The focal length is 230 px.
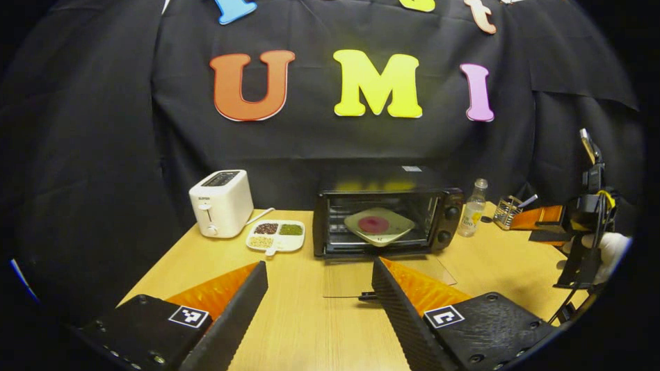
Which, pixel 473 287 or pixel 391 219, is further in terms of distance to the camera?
pixel 391 219

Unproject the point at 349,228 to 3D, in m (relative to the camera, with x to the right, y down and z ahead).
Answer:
(0.047, 0.119, 0.522)

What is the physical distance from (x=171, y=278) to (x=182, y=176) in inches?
20.06

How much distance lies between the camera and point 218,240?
533 mm

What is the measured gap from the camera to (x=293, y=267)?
0.462 m

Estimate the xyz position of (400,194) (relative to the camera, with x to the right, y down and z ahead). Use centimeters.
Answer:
(14.1, 2.2, 42.5)

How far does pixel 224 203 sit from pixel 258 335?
1.187 ft

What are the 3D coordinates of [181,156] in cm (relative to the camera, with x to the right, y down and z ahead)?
(-57.1, -11.6, 70.9)

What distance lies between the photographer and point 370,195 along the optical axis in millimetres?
425

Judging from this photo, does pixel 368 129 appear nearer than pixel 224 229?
No

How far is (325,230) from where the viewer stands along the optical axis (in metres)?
0.465

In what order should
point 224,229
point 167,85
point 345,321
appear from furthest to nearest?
1. point 167,85
2. point 224,229
3. point 345,321

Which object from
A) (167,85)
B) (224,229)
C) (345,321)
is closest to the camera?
(345,321)

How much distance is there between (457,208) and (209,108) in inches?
33.19

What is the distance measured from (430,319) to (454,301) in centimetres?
2.5

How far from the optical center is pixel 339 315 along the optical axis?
0.333 meters

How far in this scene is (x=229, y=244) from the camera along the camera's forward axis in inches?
20.67

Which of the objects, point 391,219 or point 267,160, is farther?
point 267,160

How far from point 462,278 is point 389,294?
1.352 feet

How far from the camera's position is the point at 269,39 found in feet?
2.046

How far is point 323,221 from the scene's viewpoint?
0.453 meters

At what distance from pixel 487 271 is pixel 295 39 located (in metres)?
0.997

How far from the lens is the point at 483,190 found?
49.9cm
